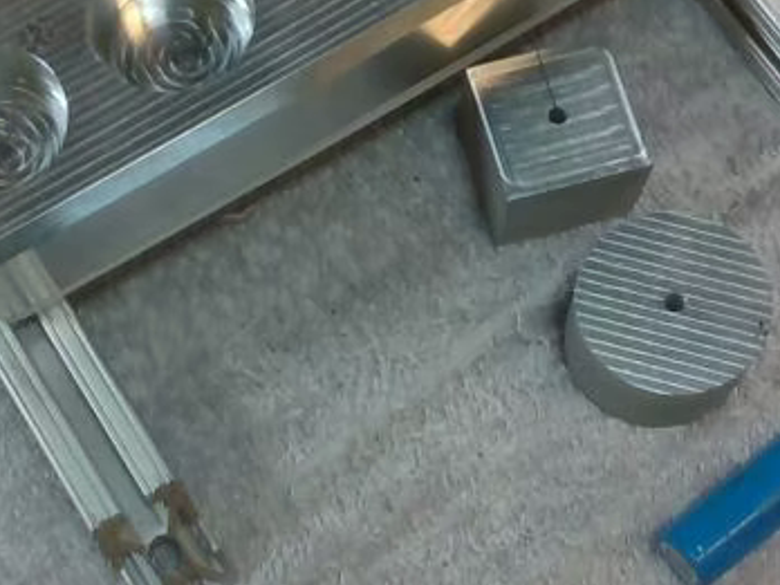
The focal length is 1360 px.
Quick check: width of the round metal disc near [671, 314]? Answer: roughly 4.8 cm
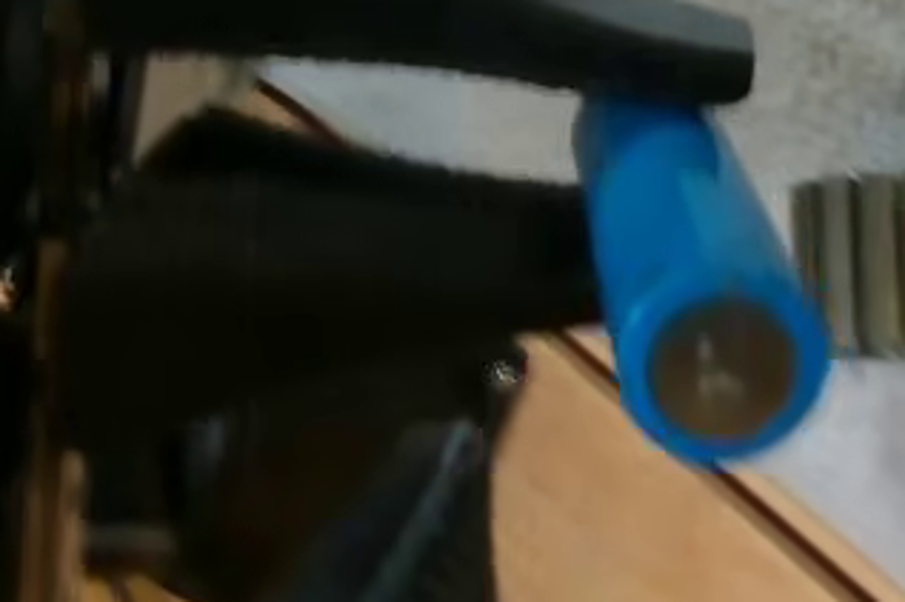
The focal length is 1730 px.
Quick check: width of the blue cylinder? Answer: roughly 1.7 cm
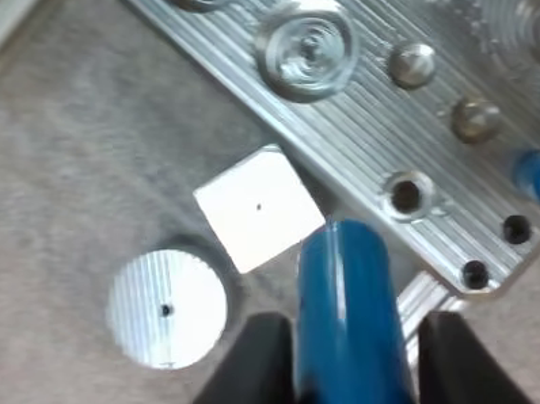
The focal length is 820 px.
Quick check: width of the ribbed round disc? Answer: roughly 5.0 cm
